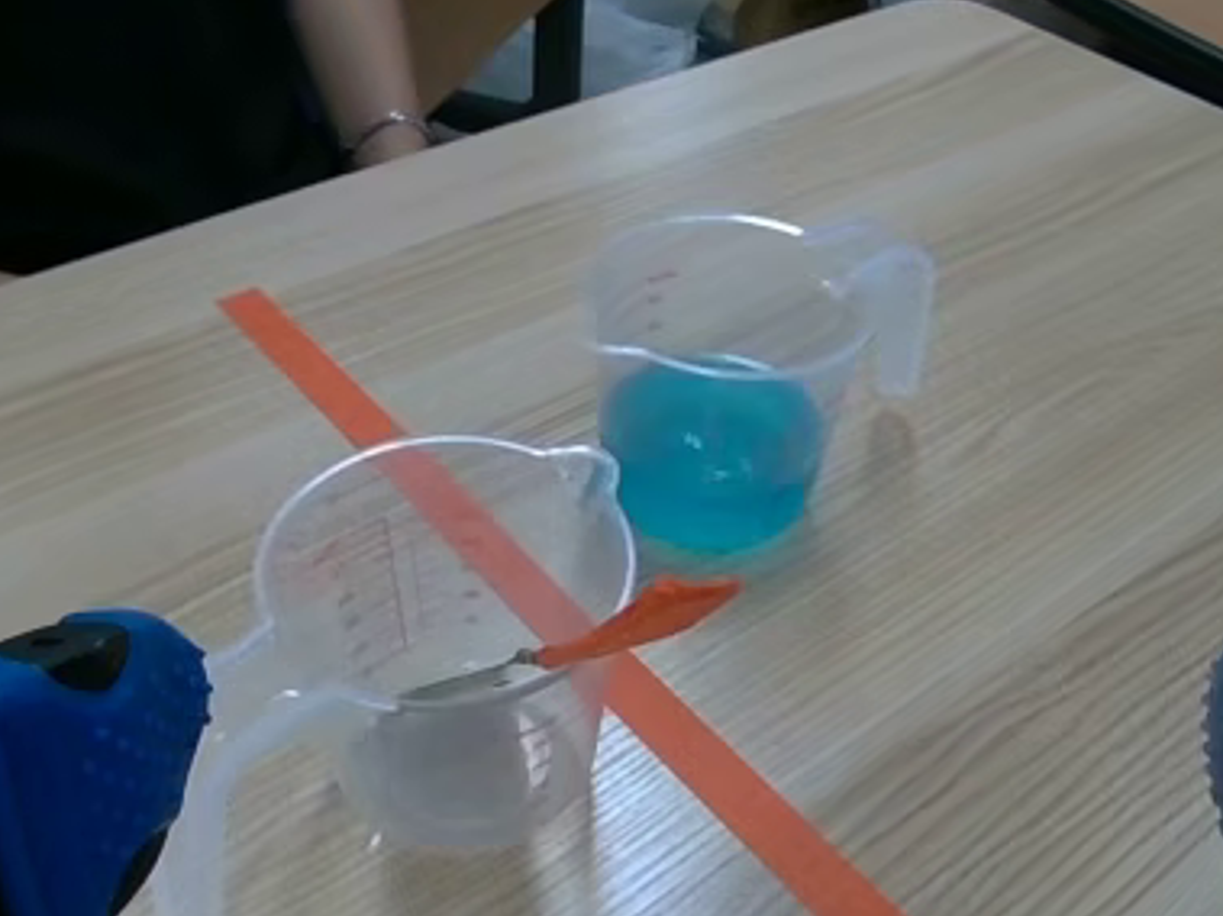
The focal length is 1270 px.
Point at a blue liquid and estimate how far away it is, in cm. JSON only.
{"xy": [714, 456], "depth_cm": 40.7}
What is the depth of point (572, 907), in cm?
34.8
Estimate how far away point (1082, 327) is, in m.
0.56
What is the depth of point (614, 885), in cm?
35.3
